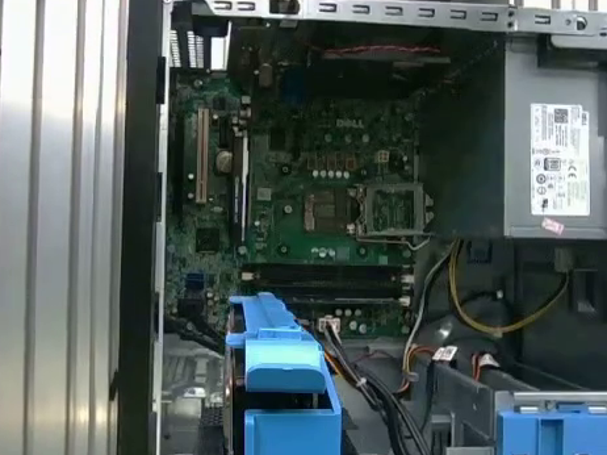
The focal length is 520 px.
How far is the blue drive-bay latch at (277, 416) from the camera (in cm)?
11.0
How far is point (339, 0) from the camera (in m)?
0.339
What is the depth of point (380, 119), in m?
0.496
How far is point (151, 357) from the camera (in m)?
0.329
